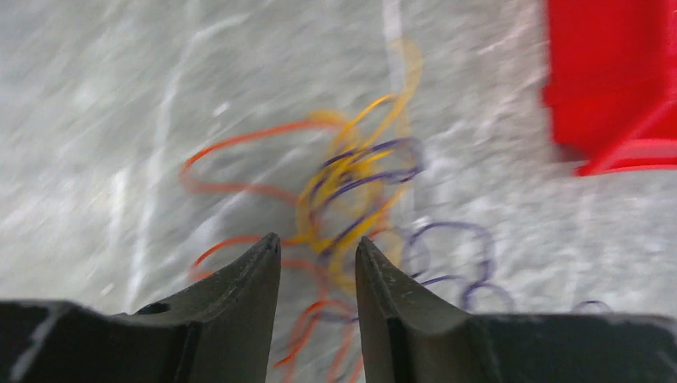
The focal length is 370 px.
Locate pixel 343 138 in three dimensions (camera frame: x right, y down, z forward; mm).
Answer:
(3, -29, 203)

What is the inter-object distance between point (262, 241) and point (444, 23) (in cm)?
18.2

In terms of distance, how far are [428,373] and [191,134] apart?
15.7cm

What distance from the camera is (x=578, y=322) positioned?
3.4 centimetres

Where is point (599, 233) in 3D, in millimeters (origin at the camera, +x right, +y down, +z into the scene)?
(201, 32, 284)

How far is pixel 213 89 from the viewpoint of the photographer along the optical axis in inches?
6.96

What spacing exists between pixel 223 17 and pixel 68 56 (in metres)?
0.069

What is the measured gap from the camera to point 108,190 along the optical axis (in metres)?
0.159

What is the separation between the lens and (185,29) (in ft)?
0.566

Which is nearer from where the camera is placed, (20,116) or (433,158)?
(20,116)

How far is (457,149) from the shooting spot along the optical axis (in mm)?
233

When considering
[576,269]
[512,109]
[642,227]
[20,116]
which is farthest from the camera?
[642,227]

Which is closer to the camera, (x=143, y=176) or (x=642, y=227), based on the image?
(x=143, y=176)

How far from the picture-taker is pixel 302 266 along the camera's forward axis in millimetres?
192

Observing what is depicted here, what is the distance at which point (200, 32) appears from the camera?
0.574 ft

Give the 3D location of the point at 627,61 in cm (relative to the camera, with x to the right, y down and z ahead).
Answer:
(16.3, -7.3, 21.0)

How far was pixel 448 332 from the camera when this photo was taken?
4.0 cm

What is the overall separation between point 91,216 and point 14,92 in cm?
5.7

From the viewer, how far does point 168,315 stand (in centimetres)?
6.9

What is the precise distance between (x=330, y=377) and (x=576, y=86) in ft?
0.762

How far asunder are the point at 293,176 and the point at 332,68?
0.062 metres

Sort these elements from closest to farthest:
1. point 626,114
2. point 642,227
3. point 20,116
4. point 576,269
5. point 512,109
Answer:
1. point 20,116
2. point 626,114
3. point 512,109
4. point 576,269
5. point 642,227

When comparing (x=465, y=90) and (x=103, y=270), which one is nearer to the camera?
(x=103, y=270)
